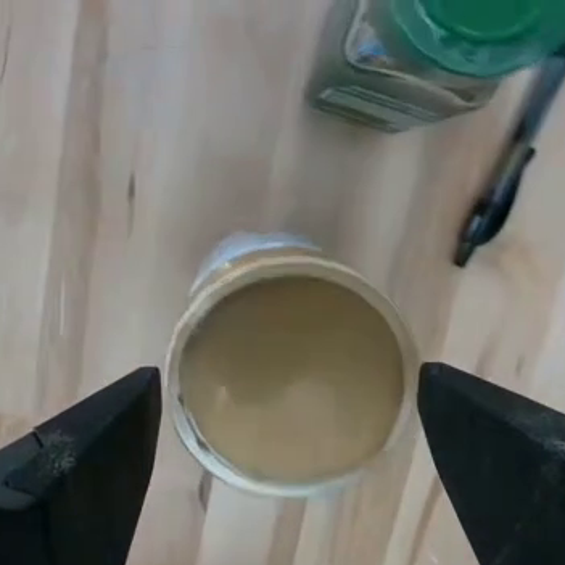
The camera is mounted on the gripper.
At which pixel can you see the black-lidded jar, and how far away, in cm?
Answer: I can't answer that: there isn't a black-lidded jar in the photo.
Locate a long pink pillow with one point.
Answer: No long pink pillow in view, so I can't say.
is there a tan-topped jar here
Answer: yes
